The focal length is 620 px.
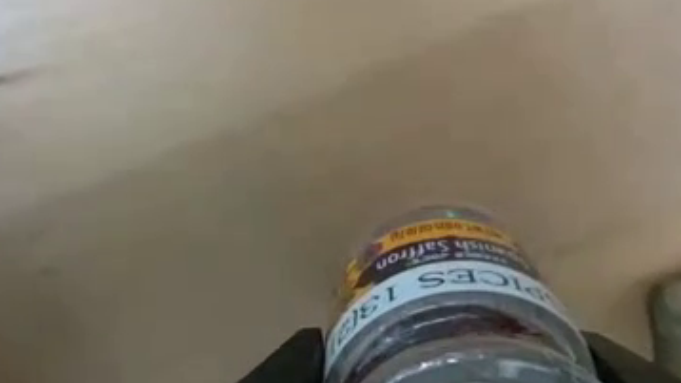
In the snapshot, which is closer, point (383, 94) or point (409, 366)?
point (409, 366)

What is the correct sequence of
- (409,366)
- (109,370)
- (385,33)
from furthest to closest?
(109,370)
(385,33)
(409,366)

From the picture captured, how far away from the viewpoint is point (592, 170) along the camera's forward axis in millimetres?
121

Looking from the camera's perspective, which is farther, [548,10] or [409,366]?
[548,10]

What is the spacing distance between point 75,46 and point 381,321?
6.9 centimetres

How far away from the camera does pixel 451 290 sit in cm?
8.1

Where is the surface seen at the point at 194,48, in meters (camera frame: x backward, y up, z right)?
(-0.109, 0.024, -0.024)

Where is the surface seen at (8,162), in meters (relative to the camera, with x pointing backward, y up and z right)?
(-0.114, 0.005, -0.059)

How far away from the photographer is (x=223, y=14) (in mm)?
107

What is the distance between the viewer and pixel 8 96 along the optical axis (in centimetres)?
11.0

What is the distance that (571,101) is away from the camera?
0.380ft

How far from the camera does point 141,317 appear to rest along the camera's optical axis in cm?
12.7

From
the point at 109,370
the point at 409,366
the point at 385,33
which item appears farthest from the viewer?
the point at 109,370

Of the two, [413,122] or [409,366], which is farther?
[413,122]

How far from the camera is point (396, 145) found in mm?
117

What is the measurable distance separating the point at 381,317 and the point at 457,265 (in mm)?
14

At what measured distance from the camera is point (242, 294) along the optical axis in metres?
0.126

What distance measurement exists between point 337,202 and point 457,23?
3.9 centimetres

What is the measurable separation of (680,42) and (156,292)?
111 mm

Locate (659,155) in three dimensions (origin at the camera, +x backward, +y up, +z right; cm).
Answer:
(-12.1, 0.7, 6.4)

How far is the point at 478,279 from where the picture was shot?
0.083m
